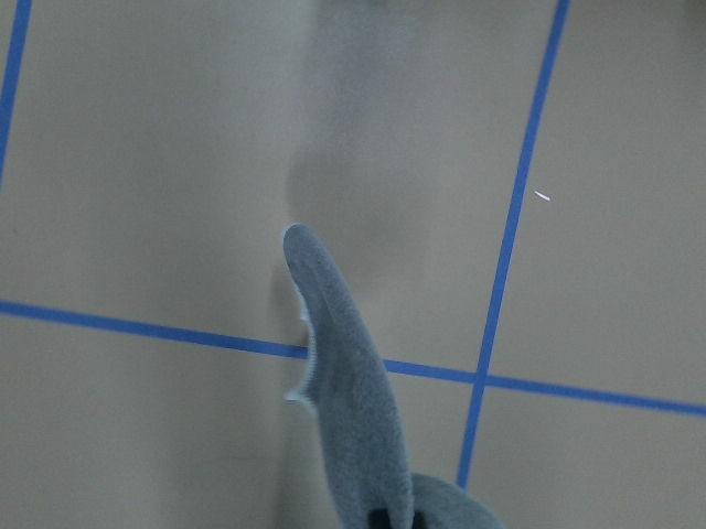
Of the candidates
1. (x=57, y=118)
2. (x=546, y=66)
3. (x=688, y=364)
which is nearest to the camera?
(x=57, y=118)

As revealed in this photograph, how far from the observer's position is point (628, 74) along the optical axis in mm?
426

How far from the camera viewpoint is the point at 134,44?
0.382 meters

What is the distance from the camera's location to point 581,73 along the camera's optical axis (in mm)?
421

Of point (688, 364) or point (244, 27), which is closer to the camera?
point (244, 27)

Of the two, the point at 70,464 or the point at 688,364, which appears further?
the point at 688,364

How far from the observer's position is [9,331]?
388mm

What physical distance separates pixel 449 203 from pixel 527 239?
0.074 metres

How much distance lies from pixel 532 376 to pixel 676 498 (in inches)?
7.27

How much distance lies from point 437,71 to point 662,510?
437 mm

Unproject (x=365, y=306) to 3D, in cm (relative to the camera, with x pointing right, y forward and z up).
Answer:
(0.9, 41.6, -3.6)

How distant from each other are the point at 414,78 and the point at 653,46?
0.207m

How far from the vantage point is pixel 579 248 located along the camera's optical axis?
0.433 m

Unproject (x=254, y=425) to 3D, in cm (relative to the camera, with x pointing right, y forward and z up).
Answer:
(-8.1, 41.4, -13.2)

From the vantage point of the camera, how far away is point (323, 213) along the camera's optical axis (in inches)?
16.03

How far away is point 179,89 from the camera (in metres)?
0.388

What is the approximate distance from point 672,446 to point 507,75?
359 millimetres

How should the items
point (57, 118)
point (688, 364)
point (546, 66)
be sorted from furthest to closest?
point (688, 364)
point (546, 66)
point (57, 118)

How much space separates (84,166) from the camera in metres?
0.385

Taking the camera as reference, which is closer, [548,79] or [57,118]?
[57,118]

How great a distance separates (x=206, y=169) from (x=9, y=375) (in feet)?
0.719

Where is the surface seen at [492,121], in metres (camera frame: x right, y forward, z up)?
(0.113, 0.416, 0.115)

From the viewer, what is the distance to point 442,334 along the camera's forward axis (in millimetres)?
425
